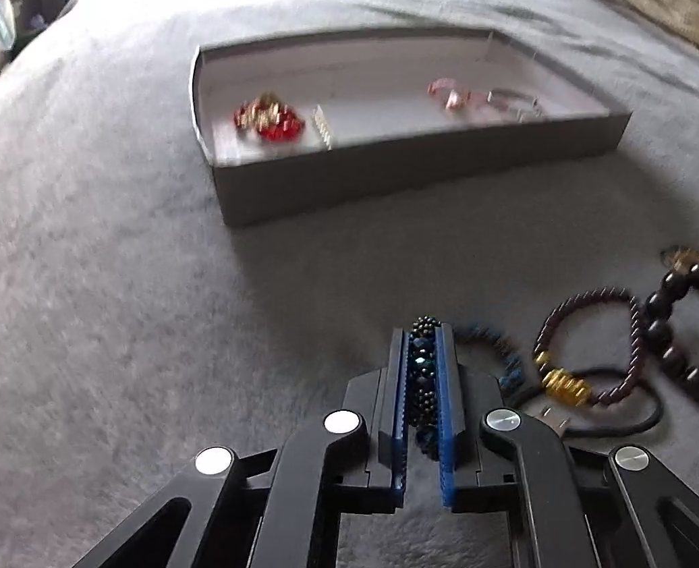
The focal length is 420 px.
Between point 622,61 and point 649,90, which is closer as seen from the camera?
point 649,90

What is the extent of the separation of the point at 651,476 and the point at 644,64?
25.72 inches

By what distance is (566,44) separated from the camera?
433 mm

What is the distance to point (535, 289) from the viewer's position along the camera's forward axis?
0.576 ft

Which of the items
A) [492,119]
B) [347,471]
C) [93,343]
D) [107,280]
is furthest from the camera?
[492,119]

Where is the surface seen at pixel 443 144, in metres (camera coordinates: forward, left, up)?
(0.201, -0.047, 0.072)

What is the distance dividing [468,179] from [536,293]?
86 mm

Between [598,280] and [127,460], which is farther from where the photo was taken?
[598,280]

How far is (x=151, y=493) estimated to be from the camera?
4.46 inches

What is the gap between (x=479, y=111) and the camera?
289mm

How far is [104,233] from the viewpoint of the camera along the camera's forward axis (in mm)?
195

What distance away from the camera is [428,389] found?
0.107m

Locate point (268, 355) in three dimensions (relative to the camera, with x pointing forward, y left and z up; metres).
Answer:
(0.153, 0.031, -0.027)

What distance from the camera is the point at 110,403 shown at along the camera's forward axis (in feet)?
0.443

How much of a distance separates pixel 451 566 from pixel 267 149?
0.230 m

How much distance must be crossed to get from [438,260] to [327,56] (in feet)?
0.787

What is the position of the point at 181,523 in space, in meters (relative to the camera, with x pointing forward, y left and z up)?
(0.064, 0.033, -0.045)

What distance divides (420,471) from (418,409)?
0.101 feet

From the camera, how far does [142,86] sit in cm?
31.6

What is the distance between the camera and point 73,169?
0.235 metres

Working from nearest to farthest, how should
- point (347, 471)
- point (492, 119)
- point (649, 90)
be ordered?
point (347, 471) < point (492, 119) < point (649, 90)

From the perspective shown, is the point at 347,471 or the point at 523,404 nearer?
the point at 347,471

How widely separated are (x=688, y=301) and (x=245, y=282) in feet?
0.728
